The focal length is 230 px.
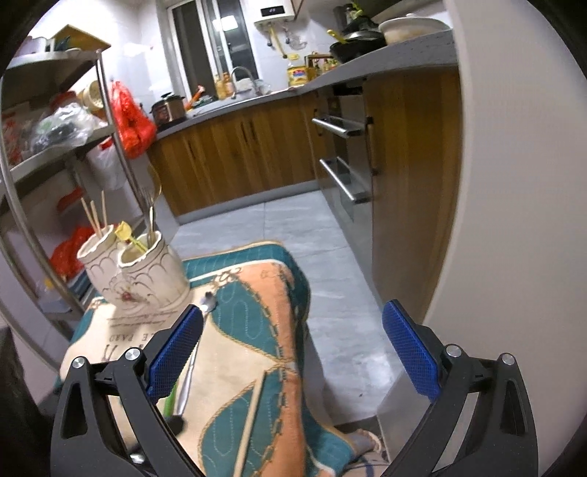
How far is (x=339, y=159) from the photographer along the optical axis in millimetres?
849

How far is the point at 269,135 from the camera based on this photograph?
1.431 meters

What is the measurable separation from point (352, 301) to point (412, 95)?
0.743 metres

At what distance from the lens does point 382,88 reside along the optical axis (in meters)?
0.337

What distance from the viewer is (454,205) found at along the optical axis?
0.825 ft

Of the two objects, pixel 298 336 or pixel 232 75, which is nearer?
pixel 298 336

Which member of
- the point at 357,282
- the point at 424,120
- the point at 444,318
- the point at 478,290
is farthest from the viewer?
the point at 357,282

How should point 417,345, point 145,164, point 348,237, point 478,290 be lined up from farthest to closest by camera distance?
point 145,164, point 348,237, point 478,290, point 417,345

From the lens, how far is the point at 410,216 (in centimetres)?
40.0

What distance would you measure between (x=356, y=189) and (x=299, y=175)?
3.168ft

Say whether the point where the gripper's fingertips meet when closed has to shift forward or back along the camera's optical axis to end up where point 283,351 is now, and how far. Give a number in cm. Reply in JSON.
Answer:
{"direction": "forward", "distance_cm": 9.2}

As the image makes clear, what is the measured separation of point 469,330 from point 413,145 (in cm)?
30.7

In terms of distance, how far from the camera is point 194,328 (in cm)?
9.7

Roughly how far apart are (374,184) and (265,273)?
40.0 cm

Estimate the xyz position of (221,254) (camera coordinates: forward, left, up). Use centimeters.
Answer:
(37.6, 12.5, -2.1)

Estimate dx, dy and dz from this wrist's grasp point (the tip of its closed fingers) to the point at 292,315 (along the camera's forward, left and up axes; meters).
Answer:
(0.153, 0.003, -0.057)

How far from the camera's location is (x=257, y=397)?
0.175m

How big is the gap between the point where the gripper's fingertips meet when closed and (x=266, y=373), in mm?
118

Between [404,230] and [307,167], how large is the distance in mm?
1274

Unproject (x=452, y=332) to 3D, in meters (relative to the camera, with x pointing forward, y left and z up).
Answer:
(0.146, -0.136, -0.077)

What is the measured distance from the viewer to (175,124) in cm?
138.8

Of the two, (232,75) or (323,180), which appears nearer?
(323,180)

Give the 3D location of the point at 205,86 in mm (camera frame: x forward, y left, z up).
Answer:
(1677, 850, 1502)

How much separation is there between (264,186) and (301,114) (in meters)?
0.603

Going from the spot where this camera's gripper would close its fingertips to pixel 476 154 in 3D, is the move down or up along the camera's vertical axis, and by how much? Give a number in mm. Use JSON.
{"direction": "up", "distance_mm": 89}

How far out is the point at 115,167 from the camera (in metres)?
0.817

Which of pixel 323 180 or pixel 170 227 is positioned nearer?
pixel 323 180
